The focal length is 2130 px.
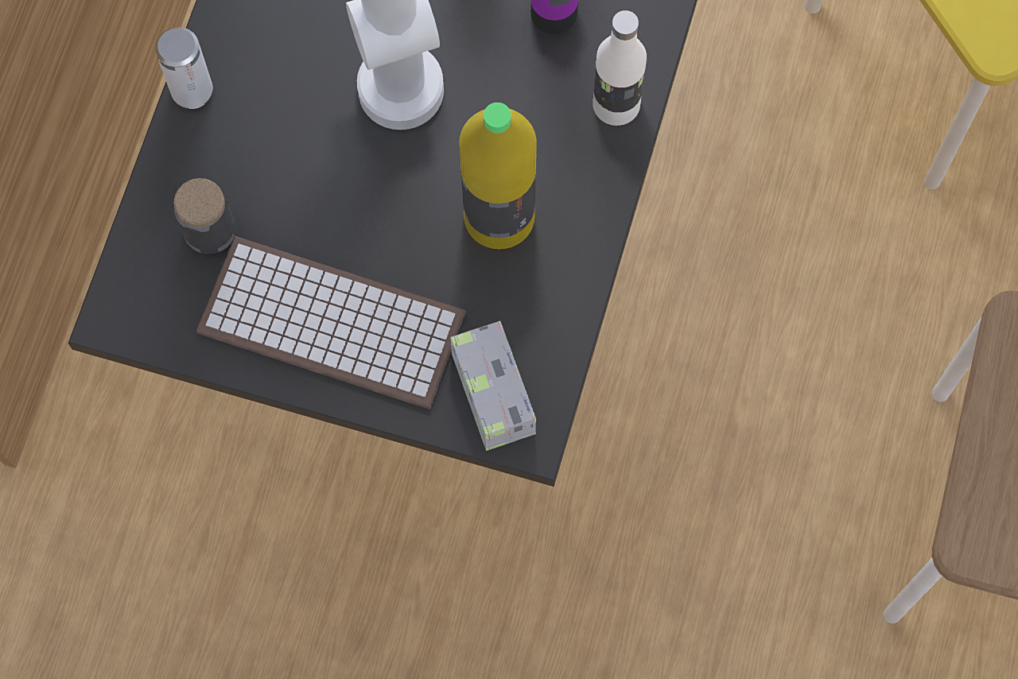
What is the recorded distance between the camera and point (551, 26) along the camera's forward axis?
2695 millimetres

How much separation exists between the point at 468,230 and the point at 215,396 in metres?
1.008

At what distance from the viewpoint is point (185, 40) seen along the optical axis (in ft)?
8.422

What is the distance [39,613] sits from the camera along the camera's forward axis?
339.9 cm

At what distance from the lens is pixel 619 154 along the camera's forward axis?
2665mm

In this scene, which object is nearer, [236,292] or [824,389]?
[236,292]

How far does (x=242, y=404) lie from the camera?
350.3 centimetres

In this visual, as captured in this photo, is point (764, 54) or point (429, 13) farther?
point (764, 54)

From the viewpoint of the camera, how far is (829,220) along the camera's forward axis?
3.598 m

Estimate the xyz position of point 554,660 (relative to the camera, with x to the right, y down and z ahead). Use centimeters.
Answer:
(7.3, 50.9, 337.4)

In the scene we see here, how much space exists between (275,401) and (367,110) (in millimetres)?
386

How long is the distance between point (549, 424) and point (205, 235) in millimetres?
472

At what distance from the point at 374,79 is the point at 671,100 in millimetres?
1120

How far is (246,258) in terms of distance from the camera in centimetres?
260.9

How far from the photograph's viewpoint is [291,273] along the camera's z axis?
2604mm

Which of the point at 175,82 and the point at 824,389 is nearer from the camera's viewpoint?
the point at 175,82

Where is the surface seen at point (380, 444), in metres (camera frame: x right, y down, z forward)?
(-0.210, 0.172, 3.482)
